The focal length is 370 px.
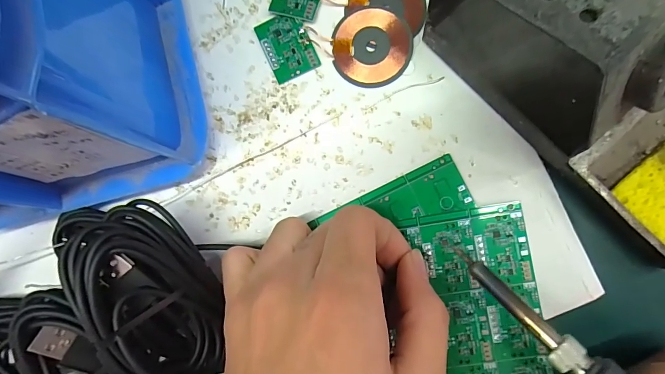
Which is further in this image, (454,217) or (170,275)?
(454,217)

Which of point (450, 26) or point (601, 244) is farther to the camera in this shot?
point (450, 26)

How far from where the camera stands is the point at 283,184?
0.198m

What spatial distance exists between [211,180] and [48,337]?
3.69 inches

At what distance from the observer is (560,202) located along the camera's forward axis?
0.174m

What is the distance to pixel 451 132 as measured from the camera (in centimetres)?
18.7

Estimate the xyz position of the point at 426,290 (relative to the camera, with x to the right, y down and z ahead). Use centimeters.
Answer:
(3.9, 4.3, 15.2)

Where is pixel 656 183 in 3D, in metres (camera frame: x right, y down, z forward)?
(0.146, -0.002, 0.158)

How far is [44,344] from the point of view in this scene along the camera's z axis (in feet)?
0.508

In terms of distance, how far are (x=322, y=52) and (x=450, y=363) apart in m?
0.169

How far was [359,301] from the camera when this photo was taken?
0.118 m

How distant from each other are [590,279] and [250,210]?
6.74 inches

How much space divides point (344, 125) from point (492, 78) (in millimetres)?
80

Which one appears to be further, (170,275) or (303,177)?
(303,177)

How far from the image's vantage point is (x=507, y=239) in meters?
0.173

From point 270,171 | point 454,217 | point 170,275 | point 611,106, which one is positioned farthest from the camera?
point 270,171

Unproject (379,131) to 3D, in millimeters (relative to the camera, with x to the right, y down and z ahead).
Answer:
(25, -29, 193)

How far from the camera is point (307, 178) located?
19.7cm

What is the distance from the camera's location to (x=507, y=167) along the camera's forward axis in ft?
0.591

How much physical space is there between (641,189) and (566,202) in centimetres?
3.1

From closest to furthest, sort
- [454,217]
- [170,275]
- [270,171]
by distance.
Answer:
1. [170,275]
2. [454,217]
3. [270,171]

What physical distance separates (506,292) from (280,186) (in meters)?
0.119

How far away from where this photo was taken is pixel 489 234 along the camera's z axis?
0.575 ft
